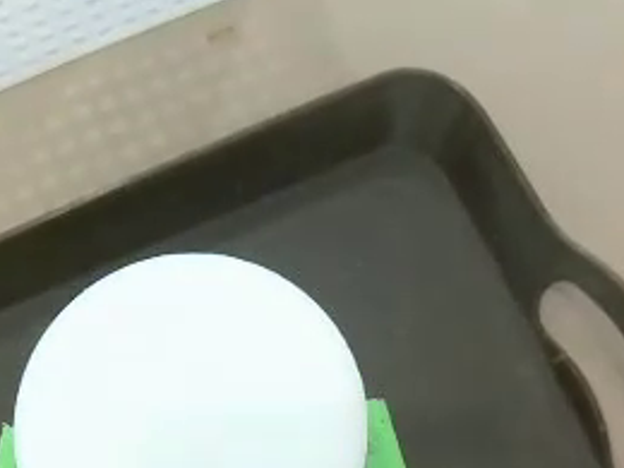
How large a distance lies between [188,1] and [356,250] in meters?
0.14

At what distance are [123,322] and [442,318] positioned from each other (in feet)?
0.72

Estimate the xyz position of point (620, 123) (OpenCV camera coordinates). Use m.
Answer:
(0.135, -0.048, 0.363)

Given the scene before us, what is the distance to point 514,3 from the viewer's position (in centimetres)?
38.6

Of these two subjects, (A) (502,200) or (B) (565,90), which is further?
(B) (565,90)

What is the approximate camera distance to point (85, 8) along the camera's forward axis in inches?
13.41

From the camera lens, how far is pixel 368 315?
32.9 cm

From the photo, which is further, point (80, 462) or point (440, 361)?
point (440, 361)

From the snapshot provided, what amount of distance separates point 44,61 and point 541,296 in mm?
230

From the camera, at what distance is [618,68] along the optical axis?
37.4 centimetres

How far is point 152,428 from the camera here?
0.393ft

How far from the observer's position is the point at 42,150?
36.1 cm

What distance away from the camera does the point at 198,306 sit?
0.13 meters

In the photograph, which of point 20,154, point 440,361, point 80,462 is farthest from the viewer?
point 20,154

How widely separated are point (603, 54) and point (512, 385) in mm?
159

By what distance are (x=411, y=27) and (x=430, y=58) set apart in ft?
0.06

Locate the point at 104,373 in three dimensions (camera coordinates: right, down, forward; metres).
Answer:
(-0.030, 0.020, 0.122)

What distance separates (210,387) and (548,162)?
26.5 cm

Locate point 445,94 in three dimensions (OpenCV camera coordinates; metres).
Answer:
(0.053, -0.054, 0.338)

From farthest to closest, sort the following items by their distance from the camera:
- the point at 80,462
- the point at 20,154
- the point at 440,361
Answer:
1. the point at 20,154
2. the point at 440,361
3. the point at 80,462

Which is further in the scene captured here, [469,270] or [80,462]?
[469,270]

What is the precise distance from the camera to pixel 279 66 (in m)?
0.37

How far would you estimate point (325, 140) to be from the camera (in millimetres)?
341
